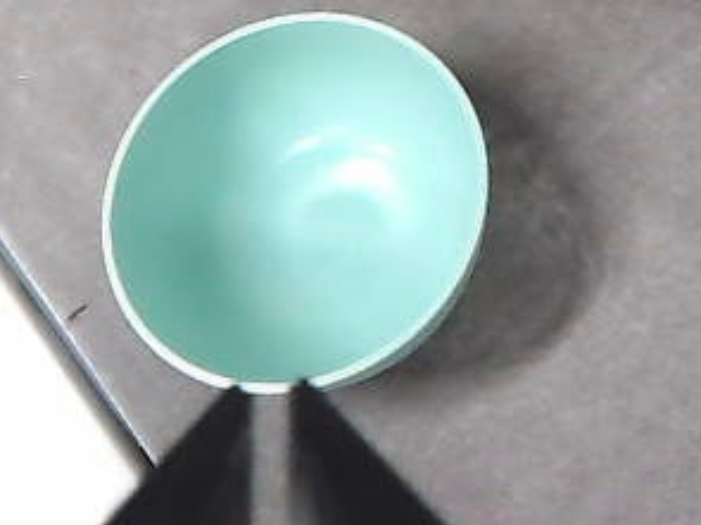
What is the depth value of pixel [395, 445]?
346 millimeters, roughly.

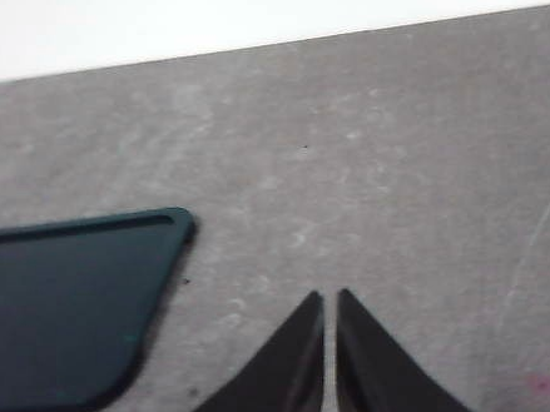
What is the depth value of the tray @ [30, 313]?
357 millimeters, roughly.

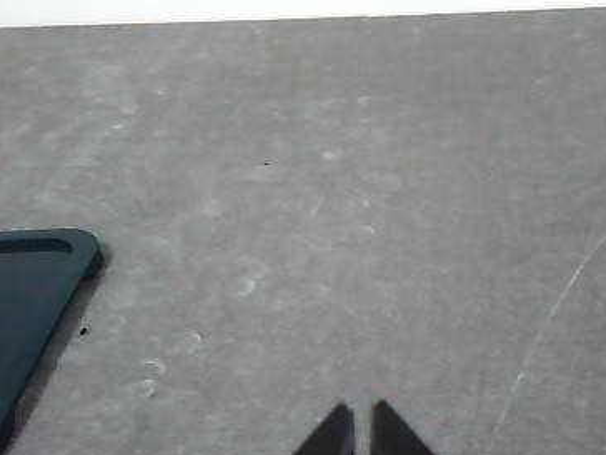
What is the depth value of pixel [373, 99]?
526 millimeters, roughly.

